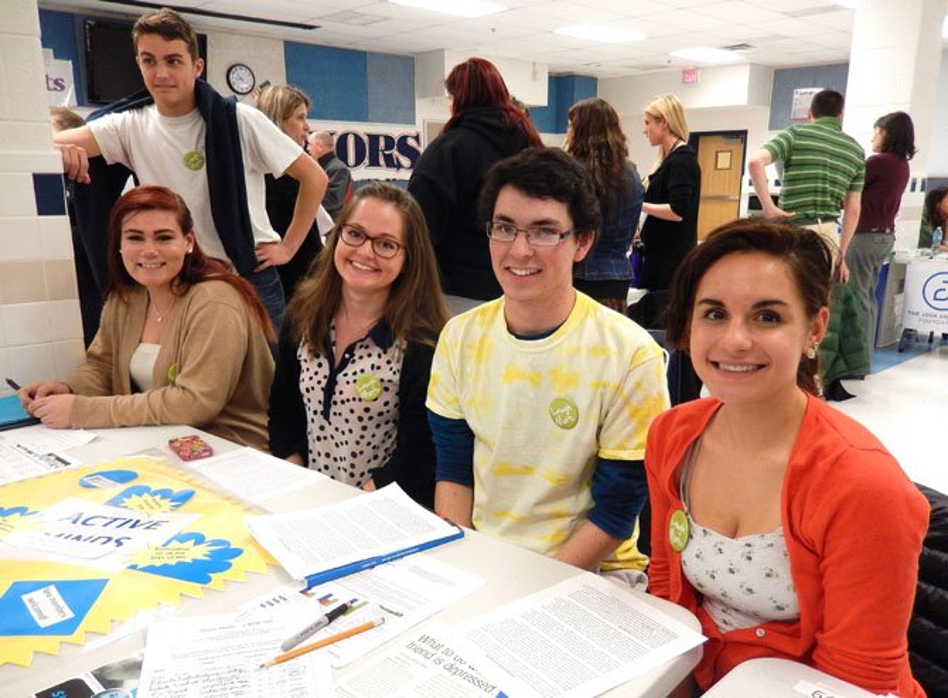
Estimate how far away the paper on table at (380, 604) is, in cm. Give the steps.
Edges: (296, 647), (444, 562)
Physical size parallel to the image plane ≈ 24.4 cm
Apparent size = √((444 − 296)² + (647 − 562)²) = 171 px
Focal length ≈ 750 px
Distance from the camera = focal length × physical size / apparent size = 750 × 24.4 / 171 = 107.0 cm
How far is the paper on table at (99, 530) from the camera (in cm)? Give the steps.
Edges: (0, 557), (198, 516)
Physical size parallel to the image plane ≈ 34.3 cm
Apparent size = √((198 − 0)² + (557 − 516)²) = 202 px
Distance from the camera = focal length × physical size / apparent size = 750 × 34.3 / 202 = 127.4 cm
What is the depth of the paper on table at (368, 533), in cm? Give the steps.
Edges: (247, 522), (462, 533)
Physical size parallel to the image plane ≈ 36.4 cm
Apparent size = √((462 − 247)² + (533 − 522)²) = 215 px
Distance from the camera = focal length × physical size / apparent size = 750 × 36.4 / 215 = 127.0 cm
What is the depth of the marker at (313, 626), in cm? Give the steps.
Edges: (281, 650), (353, 601)
Physical size parallel to the image plane ≈ 11.6 cm
Apparent size = √((353 − 281)² + (650 − 601)²) = 87 px
Distance from the camera = focal length × physical size / apparent size = 750 × 11.6 / 87 = 100.0 cm
